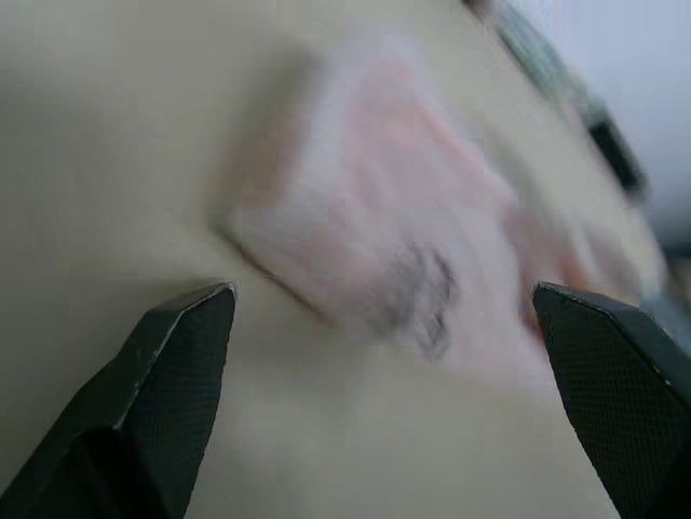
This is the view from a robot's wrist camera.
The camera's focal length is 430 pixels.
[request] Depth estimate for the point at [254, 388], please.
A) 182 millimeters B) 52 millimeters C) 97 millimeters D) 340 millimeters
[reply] C)
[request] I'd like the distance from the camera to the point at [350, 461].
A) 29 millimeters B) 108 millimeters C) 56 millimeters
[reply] B)
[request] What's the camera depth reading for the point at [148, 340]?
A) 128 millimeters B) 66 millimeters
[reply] B)
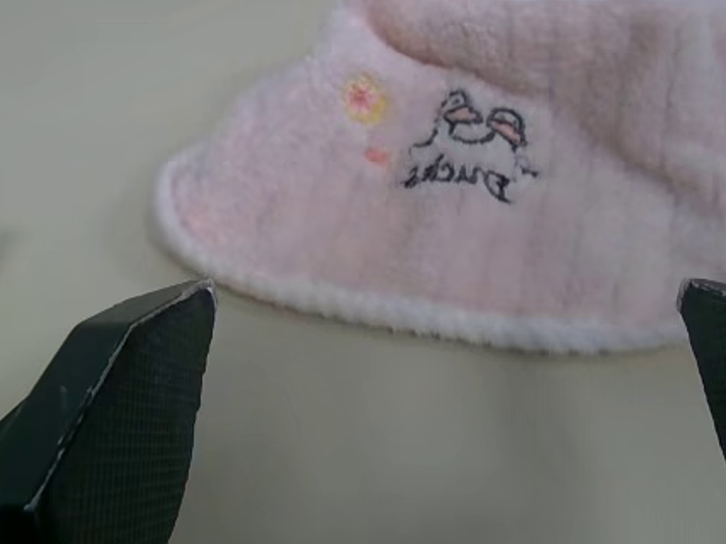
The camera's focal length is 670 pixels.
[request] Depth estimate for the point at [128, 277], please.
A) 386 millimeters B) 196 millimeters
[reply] B)
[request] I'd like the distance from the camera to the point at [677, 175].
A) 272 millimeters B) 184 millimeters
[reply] B)
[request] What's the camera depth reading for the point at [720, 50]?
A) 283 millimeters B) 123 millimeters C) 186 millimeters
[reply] C)
